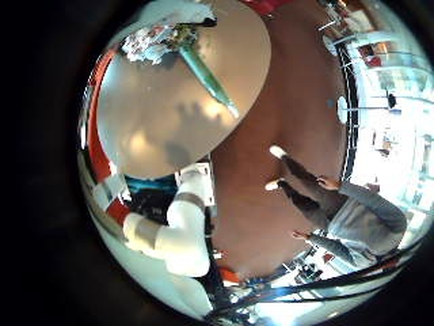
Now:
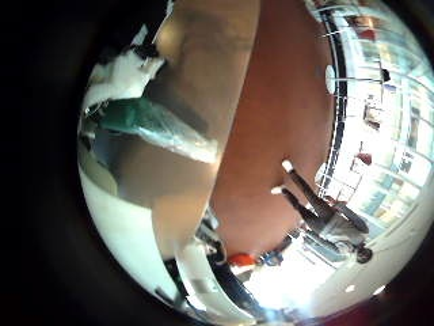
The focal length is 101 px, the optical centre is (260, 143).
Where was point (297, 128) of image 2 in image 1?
[307, 150]
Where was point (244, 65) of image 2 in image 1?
[262, 83]
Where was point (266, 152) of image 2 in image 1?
[275, 165]
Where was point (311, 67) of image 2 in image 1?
[323, 97]
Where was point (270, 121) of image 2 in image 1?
[282, 138]
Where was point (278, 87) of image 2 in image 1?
[292, 112]
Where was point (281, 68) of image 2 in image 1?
[296, 97]
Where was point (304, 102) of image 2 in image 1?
[315, 128]
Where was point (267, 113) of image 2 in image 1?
[281, 131]
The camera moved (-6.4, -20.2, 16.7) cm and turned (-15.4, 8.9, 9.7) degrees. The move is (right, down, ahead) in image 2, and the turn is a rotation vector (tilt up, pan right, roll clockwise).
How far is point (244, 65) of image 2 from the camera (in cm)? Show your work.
Same point in image 1: (262, 83)
Lens distortion: too large to triangulate
Depth ≈ 7.2 cm
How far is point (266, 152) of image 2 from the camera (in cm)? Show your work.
Same point in image 1: (275, 165)
Lens distortion: small
With the camera's turn undone = (275, 165) rotated by (15.4, -8.9, -9.7) degrees = (260, 136)
Shift in y = 136 - 152 = -16 px
Pixels from centre = 136 - 143 = -7 px
Depth = (focal length * move down - pixels from centre * move ahead) / shift = (101 * (-20.2) - (-7) * 16.7) / (-16) = (-2040.2 - (-116.9)) / (-16) = -1923.3 / (-16) = 120.2 cm
